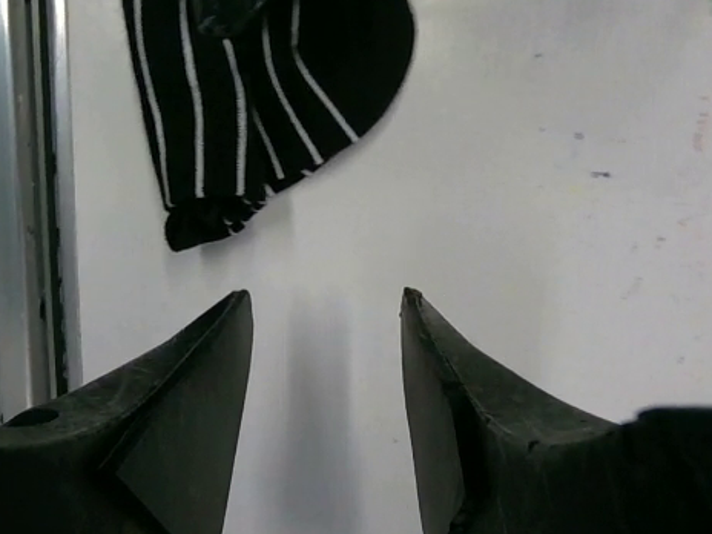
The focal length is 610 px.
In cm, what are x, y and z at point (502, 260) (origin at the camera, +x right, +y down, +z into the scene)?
(5.1, -0.3, 21.4)

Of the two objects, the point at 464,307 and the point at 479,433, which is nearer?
the point at 479,433

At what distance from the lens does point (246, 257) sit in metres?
0.205

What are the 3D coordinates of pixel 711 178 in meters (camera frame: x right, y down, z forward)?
(0.127, -0.032, 0.214)

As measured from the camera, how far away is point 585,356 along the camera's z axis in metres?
0.224

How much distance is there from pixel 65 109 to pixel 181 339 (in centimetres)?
11.9

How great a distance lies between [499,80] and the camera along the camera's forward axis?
20.0 cm

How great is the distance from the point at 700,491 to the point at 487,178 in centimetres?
18.1

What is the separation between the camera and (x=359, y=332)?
0.704 ft

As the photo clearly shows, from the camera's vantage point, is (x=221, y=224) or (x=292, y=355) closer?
(x=221, y=224)

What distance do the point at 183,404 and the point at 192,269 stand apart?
0.388 feet

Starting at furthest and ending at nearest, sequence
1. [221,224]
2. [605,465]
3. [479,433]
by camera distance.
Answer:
[221,224]
[479,433]
[605,465]

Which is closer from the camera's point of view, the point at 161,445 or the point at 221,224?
the point at 161,445

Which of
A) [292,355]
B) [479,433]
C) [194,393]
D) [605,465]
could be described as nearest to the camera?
[605,465]

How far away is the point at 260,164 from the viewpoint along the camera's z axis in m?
0.188

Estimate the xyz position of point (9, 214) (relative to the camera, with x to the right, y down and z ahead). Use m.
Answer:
(-0.114, -0.017, 0.194)

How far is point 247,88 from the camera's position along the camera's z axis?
0.604 ft

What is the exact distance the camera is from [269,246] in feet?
0.673

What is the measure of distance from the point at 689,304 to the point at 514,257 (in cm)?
7.0

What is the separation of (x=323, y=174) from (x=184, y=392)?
0.121 meters

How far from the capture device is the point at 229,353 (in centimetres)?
12.5

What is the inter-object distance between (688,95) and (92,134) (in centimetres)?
20.3

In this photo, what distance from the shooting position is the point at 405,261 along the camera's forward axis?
21.1 cm
